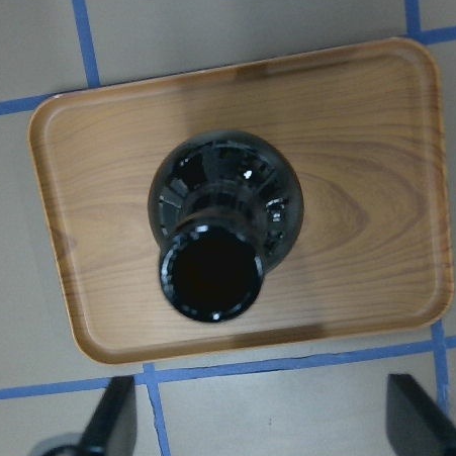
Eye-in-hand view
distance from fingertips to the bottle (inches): 2.6
